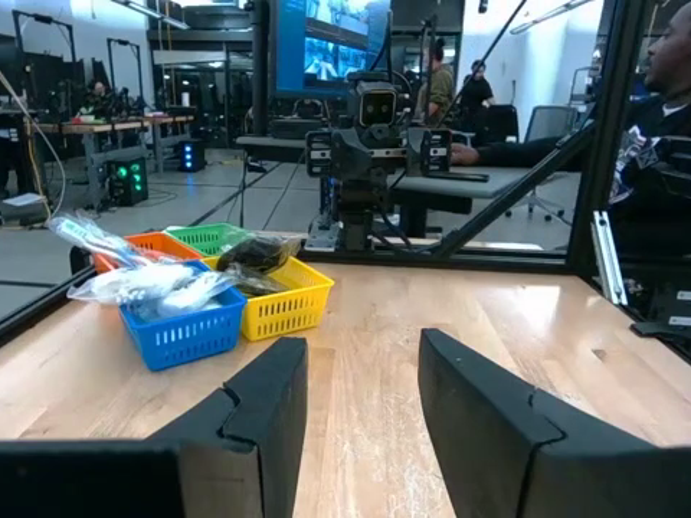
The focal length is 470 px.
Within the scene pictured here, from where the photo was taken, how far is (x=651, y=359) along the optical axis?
516 millimetres

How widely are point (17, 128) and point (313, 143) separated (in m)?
4.725

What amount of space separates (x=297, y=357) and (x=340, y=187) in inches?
25.86

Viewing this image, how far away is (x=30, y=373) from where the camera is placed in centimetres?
42.3

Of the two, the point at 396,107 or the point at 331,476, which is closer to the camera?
the point at 331,476

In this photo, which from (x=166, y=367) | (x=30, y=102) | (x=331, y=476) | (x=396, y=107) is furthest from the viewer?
(x=30, y=102)

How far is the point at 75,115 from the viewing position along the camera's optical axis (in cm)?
440.3

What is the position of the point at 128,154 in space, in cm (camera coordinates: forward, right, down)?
(480.2, -230.2, -110.6)

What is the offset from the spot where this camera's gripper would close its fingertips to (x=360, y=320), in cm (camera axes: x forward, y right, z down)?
(46.6, 1.4, 5.5)

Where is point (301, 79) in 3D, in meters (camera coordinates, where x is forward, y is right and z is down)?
(1.361, -0.131, -0.524)

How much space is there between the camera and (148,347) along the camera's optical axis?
0.427 m

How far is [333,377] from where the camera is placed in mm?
449

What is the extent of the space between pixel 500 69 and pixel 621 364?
16.466 ft

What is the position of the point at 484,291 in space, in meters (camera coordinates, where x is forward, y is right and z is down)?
(0.686, 0.199, 0.047)

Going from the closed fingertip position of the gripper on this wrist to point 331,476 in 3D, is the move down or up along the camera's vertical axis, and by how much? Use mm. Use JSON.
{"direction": "down", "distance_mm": 134}

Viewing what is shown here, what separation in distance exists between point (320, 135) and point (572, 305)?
0.407m

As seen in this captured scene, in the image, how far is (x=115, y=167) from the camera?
4.588m

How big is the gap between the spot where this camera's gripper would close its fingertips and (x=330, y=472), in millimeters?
259

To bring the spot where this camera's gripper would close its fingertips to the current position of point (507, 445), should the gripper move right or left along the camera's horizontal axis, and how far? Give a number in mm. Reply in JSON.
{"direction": "right", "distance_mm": 19}

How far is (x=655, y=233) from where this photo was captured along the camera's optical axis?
0.855m

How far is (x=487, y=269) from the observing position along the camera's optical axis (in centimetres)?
77.2

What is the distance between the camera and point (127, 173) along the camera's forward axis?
182.06 inches

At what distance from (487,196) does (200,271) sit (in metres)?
0.771

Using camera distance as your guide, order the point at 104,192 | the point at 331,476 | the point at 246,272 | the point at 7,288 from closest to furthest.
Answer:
the point at 331,476, the point at 246,272, the point at 7,288, the point at 104,192

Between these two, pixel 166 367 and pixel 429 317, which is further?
pixel 429 317

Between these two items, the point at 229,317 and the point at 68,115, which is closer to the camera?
the point at 229,317

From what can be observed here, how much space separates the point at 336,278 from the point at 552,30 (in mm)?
4953
